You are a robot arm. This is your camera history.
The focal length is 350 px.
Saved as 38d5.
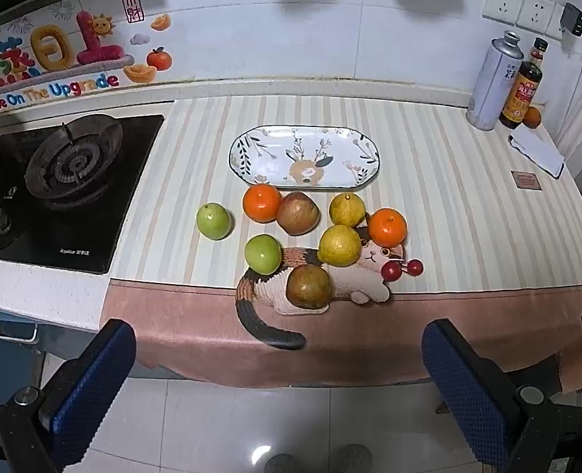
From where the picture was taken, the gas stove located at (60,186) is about 600 millimeters away.
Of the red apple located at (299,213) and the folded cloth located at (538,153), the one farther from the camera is the folded cloth.
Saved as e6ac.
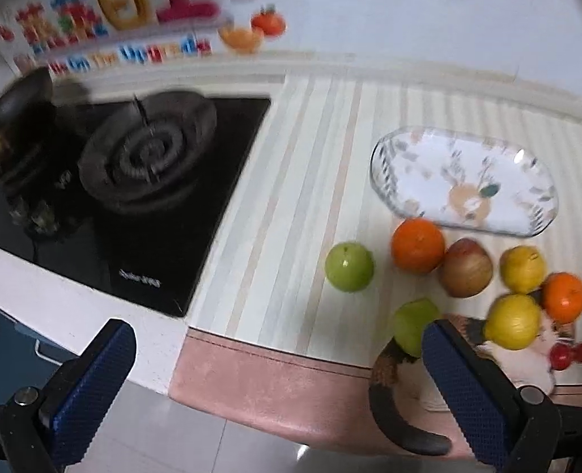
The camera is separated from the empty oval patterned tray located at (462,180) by 424 millimeters.
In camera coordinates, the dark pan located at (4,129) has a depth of 460 millimeters.
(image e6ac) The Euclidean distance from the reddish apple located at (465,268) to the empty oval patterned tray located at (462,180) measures 161 millimeters.
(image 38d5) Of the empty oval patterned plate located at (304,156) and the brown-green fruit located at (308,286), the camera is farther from the empty oval patterned plate.
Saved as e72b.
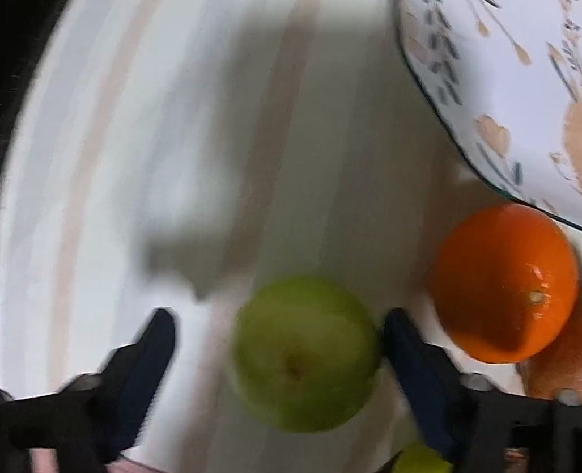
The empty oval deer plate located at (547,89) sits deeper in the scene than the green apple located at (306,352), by 43 millimeters.
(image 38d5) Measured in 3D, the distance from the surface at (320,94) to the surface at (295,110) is 78 millimeters.
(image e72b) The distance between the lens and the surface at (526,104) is 135 millimeters.
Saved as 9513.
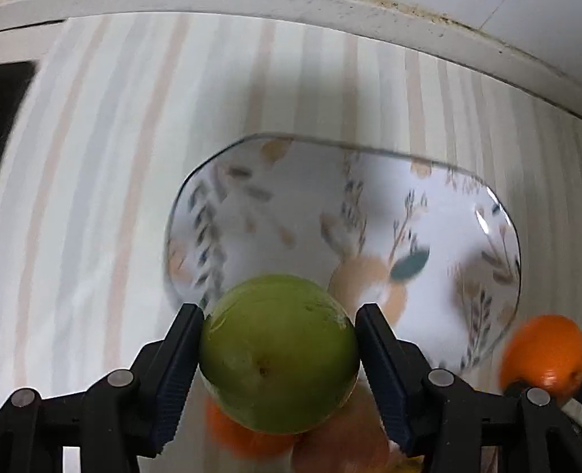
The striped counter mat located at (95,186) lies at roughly 239 millimeters from the camera.
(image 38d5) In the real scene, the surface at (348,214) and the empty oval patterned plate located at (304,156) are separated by 177 millimeters, point to point.
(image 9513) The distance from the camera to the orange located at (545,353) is 135 millimeters.
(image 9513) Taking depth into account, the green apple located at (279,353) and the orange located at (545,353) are 145 millimeters apart.
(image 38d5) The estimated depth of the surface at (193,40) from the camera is 640 millimeters.
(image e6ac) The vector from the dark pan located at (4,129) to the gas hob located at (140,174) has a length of 323 millimeters.
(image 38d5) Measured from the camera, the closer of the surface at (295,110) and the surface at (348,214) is the surface at (348,214).
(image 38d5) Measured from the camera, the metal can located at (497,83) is 597 millimeters away.
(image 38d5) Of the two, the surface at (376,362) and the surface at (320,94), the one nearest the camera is the surface at (376,362).
